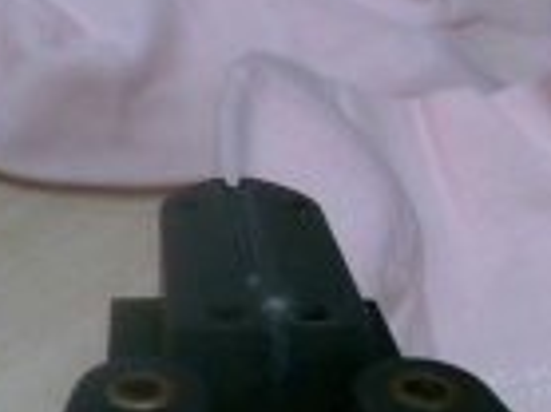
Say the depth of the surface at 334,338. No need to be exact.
Estimated at 82mm.

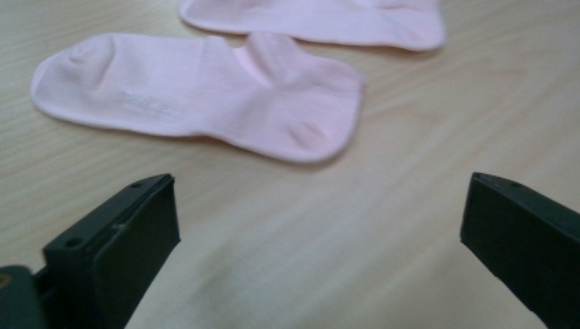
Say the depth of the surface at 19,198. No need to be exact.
Estimated at 138mm.

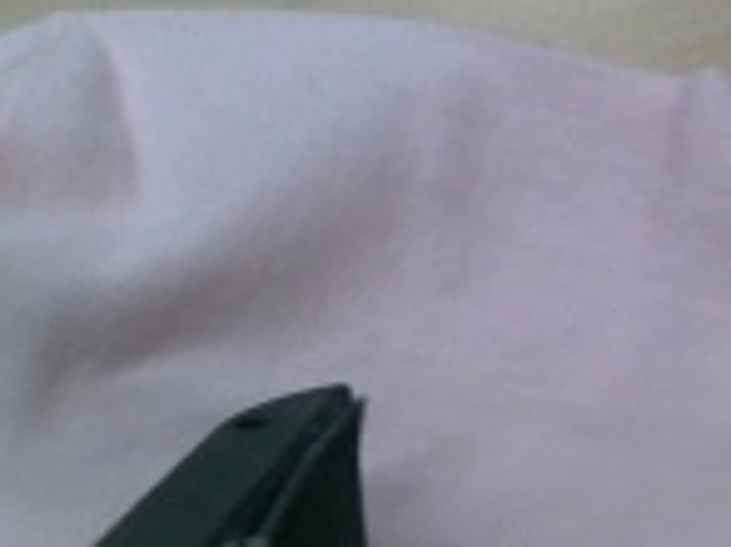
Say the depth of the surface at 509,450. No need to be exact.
Estimated at 108mm.

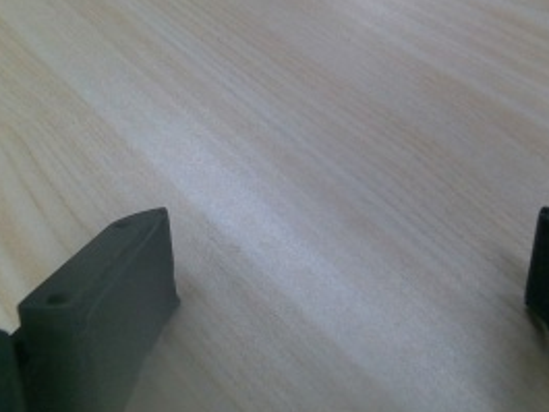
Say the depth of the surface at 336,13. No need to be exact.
Estimated at 147mm.

